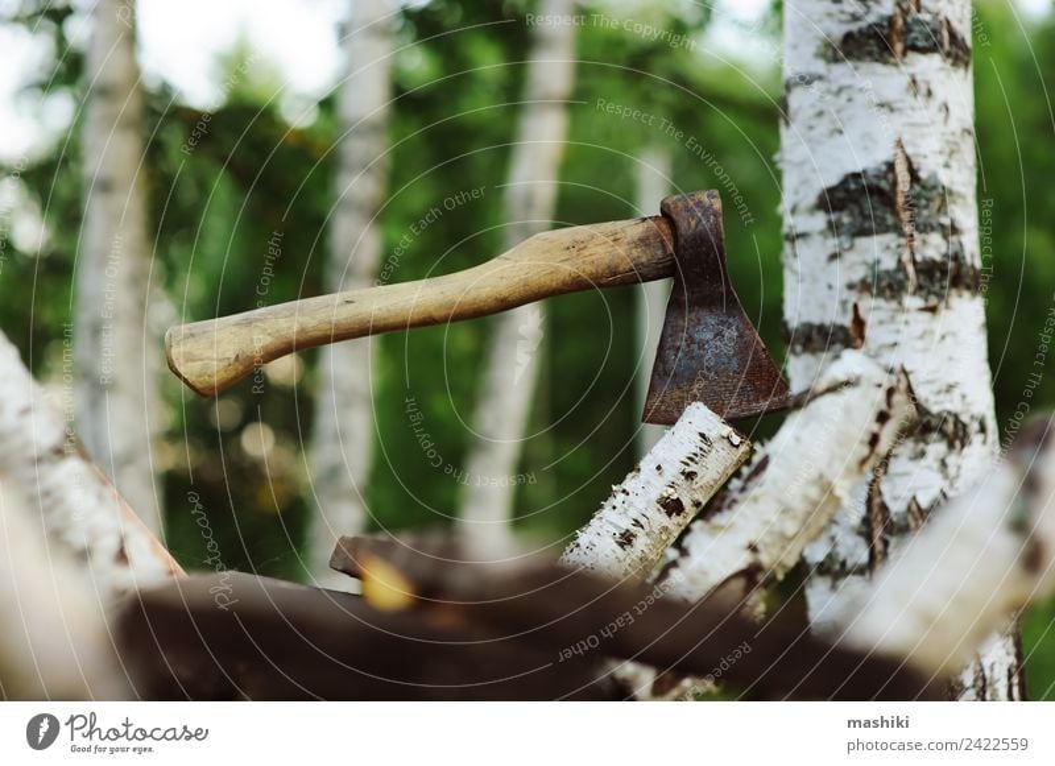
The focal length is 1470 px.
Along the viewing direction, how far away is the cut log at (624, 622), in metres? ~0.756 metres
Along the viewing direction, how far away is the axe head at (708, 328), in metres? ~1.045 metres
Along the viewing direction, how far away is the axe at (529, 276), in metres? ~1.027 metres
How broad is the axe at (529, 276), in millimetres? ~148 millimetres
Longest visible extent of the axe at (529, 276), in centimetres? ~39.6 centimetres
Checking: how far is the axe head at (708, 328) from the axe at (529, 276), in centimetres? ~13.4 centimetres
